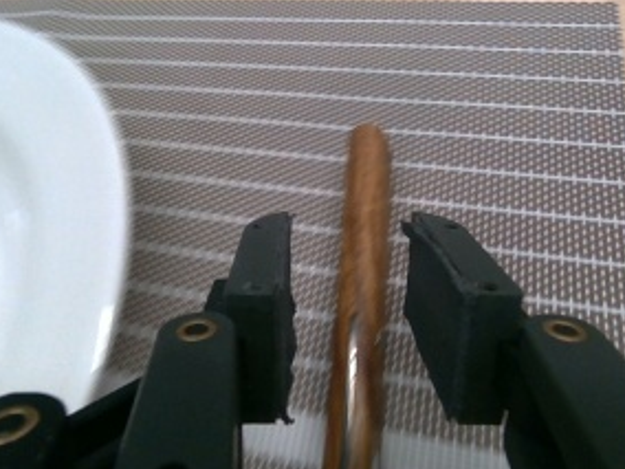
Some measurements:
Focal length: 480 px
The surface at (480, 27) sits 6.7 inches from the camera.
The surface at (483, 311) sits 2.8 inches from the camera.
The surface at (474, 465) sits 4.3 inches from the camera.
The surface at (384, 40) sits 6.8 inches from the camera.
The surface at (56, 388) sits 3.8 inches from the camera.
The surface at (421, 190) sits 5.6 inches from the camera.
